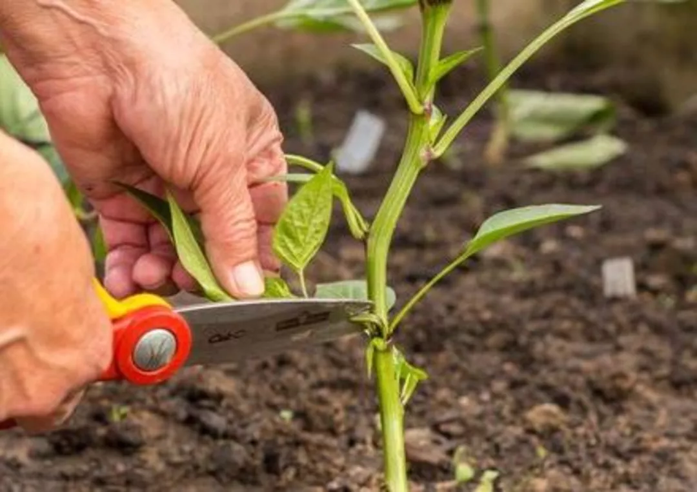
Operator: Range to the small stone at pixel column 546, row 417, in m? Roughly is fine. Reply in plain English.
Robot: I'd estimate 1.17 metres.
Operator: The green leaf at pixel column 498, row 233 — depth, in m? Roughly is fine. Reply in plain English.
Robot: Roughly 0.93 metres from the viewpoint.
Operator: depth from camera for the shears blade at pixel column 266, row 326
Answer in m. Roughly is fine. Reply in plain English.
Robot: Its depth is about 0.96 metres.
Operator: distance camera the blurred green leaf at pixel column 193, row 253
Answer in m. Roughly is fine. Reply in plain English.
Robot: Somewhere near 0.95 metres.
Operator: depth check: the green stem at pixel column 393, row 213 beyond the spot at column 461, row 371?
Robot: nope
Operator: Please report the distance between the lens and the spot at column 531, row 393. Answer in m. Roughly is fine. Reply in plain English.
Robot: It's roughly 1.21 metres from the lens.
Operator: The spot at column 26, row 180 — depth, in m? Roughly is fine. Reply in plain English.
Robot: 0.84 metres.
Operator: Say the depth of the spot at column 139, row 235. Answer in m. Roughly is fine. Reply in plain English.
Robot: Maybe 1.04 metres.
